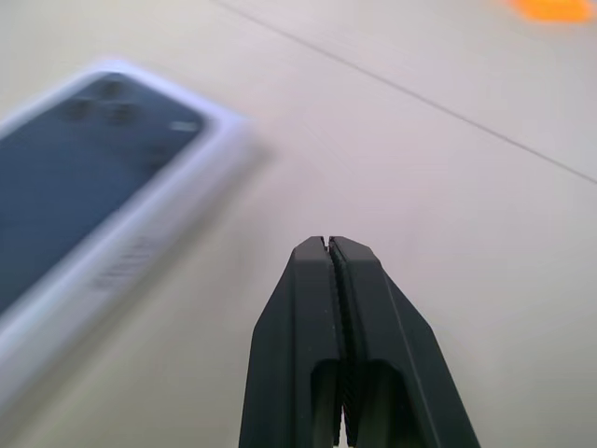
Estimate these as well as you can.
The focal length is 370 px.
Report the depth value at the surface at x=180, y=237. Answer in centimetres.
Roughly 15.5cm
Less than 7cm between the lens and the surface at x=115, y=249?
No
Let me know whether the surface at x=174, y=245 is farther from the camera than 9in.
No
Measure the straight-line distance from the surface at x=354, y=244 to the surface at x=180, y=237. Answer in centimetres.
Roughly 9.1cm
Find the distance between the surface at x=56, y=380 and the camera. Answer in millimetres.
Roughly 128mm
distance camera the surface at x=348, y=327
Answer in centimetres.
Roughly 6.5cm
